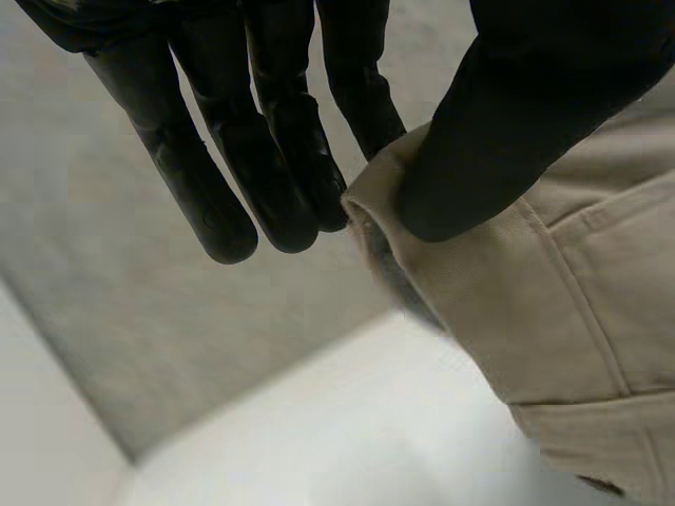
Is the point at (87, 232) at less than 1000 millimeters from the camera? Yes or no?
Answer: Yes.
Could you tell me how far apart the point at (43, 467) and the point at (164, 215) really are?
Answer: 366 millimeters.
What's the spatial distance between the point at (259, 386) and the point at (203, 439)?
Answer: 116 millimeters.
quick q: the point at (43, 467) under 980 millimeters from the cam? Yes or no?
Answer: Yes.
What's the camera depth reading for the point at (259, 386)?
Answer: 693 millimeters.
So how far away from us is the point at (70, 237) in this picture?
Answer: 621 millimeters.
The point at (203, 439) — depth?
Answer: 636 millimeters.
